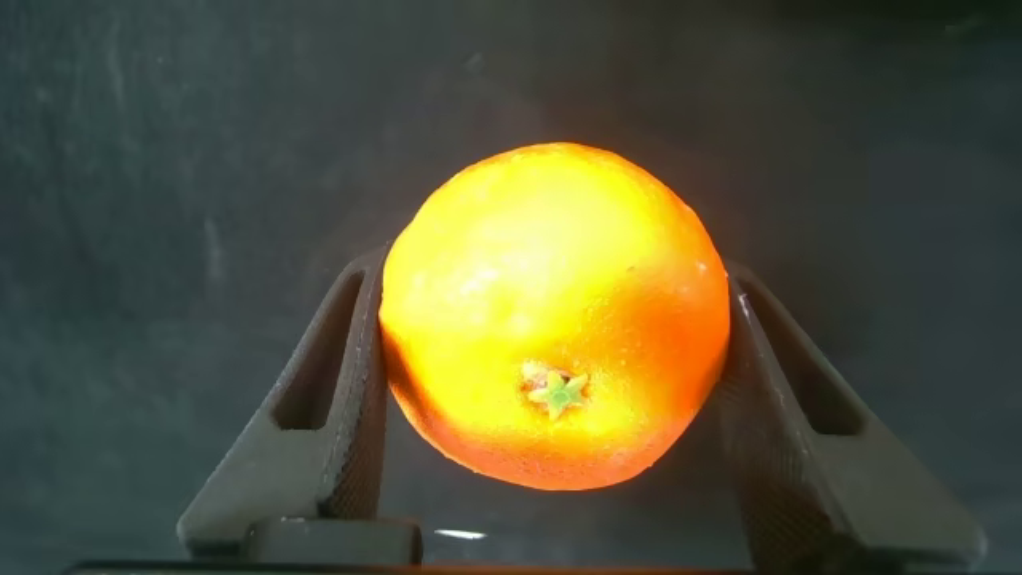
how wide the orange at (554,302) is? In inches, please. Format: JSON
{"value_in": 2.8}
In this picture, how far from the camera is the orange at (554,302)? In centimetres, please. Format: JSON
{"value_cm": 9.0}
